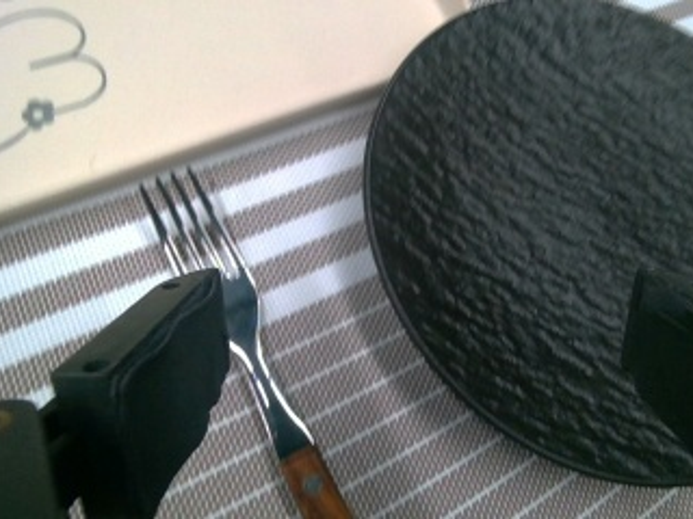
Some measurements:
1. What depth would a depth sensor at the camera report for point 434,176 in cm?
18.5 centimeters
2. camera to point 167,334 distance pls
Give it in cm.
7.4 centimeters
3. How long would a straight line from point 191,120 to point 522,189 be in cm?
13.9 centimeters
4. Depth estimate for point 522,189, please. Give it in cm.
19.4 centimeters
